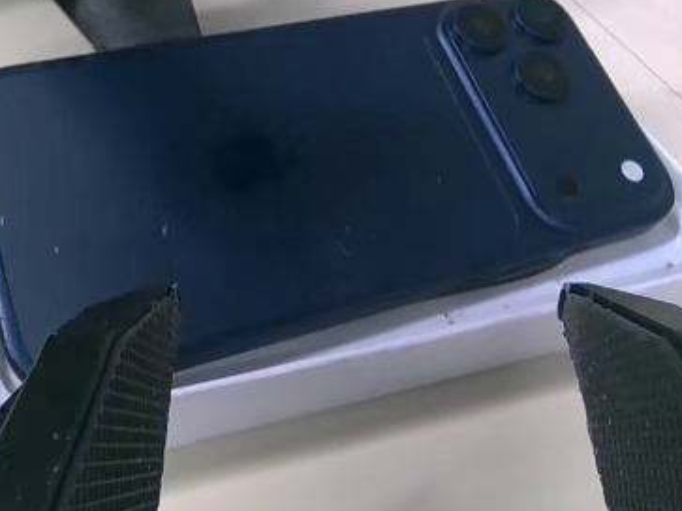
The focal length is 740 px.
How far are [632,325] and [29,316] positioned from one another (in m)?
0.11

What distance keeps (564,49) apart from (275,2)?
0.371 feet

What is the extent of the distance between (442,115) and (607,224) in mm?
50

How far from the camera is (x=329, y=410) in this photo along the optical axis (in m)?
0.17

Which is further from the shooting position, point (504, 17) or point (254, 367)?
point (504, 17)

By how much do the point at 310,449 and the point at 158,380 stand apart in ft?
0.26

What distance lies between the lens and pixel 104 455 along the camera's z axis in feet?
0.22

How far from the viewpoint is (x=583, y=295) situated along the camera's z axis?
101 mm

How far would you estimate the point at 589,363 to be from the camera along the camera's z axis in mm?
97

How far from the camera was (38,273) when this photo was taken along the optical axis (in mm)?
148

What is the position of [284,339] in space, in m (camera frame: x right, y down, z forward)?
(-0.012, 0.018, 0.157)

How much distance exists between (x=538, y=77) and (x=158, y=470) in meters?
0.16

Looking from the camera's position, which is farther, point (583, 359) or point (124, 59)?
point (124, 59)

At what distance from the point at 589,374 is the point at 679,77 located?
8.90 inches

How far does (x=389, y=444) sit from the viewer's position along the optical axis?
0.16m

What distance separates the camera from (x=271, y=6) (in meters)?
0.28

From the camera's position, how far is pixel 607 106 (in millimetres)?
209

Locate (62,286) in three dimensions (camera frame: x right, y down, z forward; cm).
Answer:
(-5.6, 0.6, 14.8)

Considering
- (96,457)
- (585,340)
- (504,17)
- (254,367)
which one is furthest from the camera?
(504,17)

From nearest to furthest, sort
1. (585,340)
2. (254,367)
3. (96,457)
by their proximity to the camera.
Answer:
1. (96,457)
2. (585,340)
3. (254,367)

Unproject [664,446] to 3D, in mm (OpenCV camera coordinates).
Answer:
(32, 19, 75)

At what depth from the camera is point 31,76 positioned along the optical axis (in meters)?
0.17

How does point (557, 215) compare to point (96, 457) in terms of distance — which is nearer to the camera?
point (96, 457)
